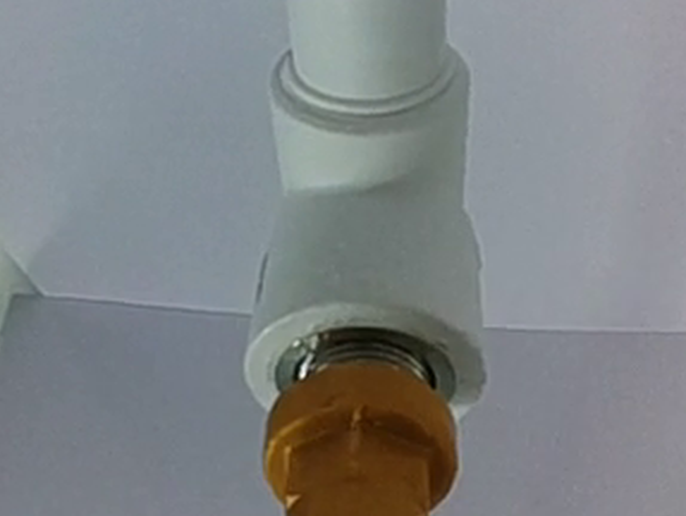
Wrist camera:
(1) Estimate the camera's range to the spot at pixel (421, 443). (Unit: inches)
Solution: The distance between the lens and the spot at pixel (421, 443) is 3.8in.
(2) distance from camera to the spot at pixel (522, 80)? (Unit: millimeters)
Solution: Relative to the camera, the spot at pixel (522, 80) sits at a depth of 598mm.
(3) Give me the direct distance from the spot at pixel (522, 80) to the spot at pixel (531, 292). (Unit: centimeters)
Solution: distance from the spot at pixel (522, 80) to the spot at pixel (531, 292) is roughly 36.1cm
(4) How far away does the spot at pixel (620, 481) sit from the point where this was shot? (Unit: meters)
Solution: The spot at pixel (620, 481) appears at a camera distance of 0.879m.
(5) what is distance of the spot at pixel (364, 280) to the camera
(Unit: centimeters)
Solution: The distance between the lens and the spot at pixel (364, 280) is 10.7cm.
